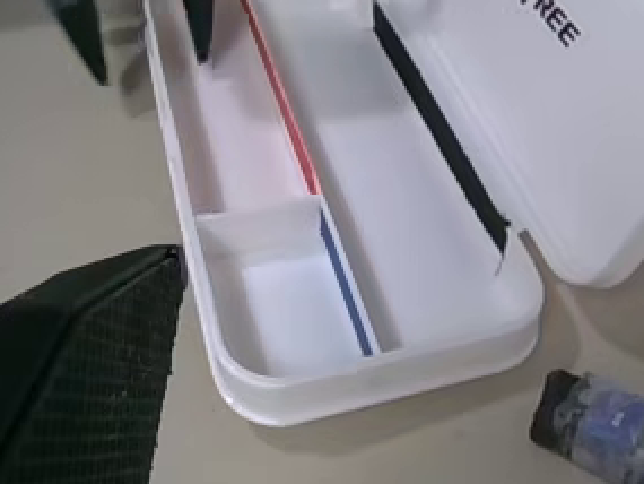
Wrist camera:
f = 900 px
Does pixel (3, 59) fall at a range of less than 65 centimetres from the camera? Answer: yep
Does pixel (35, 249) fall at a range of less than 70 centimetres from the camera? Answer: yep
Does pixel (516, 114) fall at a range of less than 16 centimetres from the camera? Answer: nope
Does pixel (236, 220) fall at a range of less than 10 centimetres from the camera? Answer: nope
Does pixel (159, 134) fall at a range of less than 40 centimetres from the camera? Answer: yep
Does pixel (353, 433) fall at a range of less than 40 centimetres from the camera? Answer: yep
